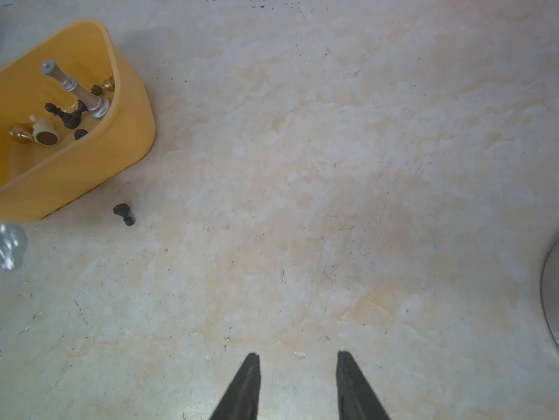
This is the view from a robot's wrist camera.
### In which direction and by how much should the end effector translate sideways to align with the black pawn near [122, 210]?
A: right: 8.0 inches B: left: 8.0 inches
B

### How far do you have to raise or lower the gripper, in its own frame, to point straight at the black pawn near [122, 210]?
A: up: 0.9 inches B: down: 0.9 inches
B

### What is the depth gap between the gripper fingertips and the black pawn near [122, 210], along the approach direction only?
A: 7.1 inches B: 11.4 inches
A

